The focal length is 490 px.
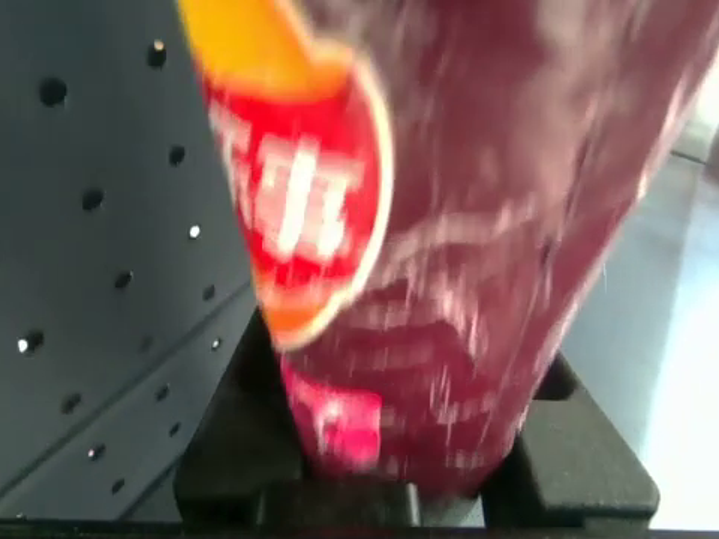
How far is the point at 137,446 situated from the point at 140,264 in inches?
2.62

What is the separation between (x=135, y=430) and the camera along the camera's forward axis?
5.95 inches

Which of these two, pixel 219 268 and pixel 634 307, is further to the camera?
pixel 634 307

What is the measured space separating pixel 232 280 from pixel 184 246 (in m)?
0.029

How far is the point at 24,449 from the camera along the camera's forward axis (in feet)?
0.382

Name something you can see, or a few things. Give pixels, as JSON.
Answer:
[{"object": "can", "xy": [468, 225]}]

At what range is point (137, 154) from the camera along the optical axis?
4.47 inches

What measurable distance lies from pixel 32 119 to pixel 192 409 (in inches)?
4.54

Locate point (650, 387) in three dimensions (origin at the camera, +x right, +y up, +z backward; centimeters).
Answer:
(13.9, -5.6, -23.5)

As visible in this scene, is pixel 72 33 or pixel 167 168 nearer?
pixel 72 33

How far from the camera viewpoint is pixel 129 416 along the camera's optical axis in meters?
0.146

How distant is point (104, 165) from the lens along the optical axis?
0.351 feet

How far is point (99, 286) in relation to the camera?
0.388 feet

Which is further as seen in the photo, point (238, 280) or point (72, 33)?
point (238, 280)

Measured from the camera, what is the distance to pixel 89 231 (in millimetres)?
110

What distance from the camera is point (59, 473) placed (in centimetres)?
13.0

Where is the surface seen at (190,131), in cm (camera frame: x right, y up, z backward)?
(-4.3, 3.6, -12.5)

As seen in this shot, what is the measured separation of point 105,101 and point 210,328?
85mm
